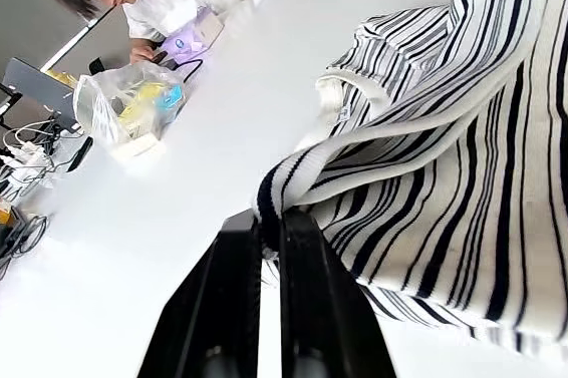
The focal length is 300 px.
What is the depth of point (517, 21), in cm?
20.4
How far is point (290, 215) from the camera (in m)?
0.085
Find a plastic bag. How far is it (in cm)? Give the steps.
Pixel: (124, 104)
Opposite edges: (75, 115), (183, 92)
Apparent span = sqrt((183 - 75)^2 + (115 - 92)^2) = 110 px
Real span ≈ 19.6 cm
Distance = focal length * real span / apparent span = 300 * 19.6 / 110 = 53.5 cm
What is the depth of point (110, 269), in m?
0.389
